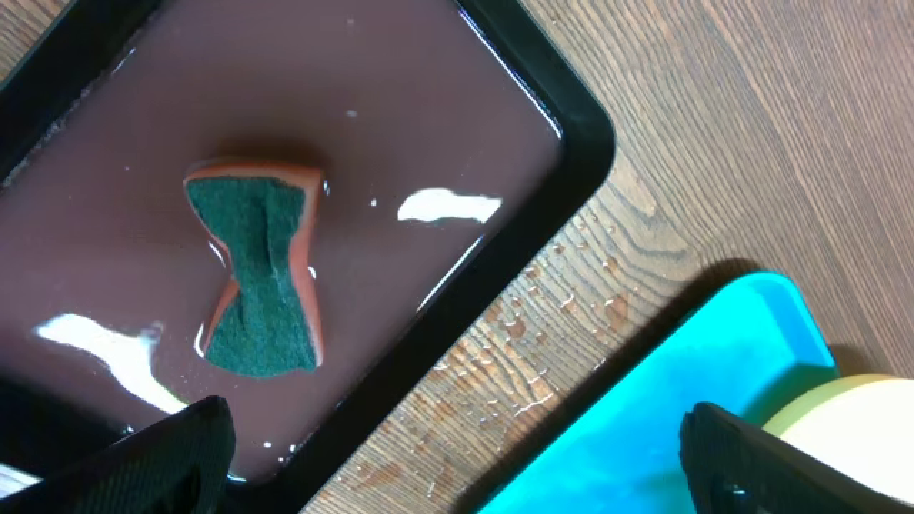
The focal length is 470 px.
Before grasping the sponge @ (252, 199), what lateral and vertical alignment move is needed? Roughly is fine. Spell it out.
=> Left three inches, then up zero inches.
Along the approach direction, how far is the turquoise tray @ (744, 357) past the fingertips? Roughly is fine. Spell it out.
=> Eight inches.
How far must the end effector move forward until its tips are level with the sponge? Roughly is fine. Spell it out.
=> Four inches.
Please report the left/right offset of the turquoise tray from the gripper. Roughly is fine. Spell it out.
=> Right eight inches.
